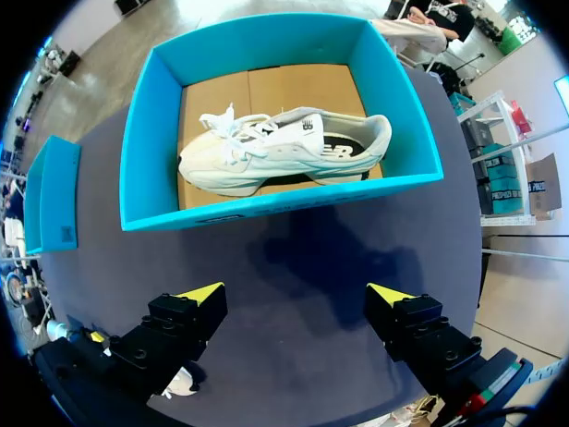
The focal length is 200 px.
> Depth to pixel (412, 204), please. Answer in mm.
About 304 mm
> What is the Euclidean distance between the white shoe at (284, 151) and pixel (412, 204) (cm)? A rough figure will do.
About 26 cm
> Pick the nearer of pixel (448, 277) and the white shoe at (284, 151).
The white shoe at (284, 151)
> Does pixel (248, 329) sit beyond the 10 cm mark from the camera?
Yep
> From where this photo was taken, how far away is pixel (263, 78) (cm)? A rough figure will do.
About 31 cm
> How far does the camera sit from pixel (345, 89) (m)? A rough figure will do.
About 0.31 m
